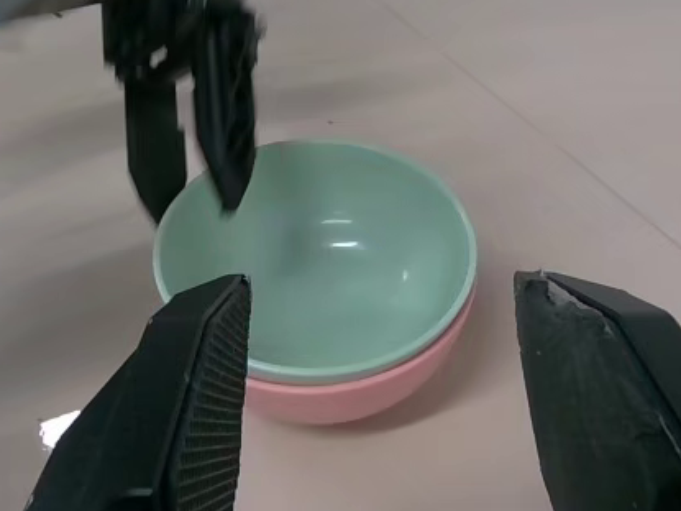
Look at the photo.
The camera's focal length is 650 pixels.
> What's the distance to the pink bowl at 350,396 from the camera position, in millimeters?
Approximately 240 mm.
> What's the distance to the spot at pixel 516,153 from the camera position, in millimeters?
Approximately 436 mm.
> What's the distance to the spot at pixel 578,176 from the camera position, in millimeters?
Approximately 414 mm.
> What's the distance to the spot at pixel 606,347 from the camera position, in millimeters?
Approximately 73 mm.
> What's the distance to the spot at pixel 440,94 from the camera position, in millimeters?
Approximately 498 mm.
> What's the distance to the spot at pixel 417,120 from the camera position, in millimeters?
Approximately 471 mm.
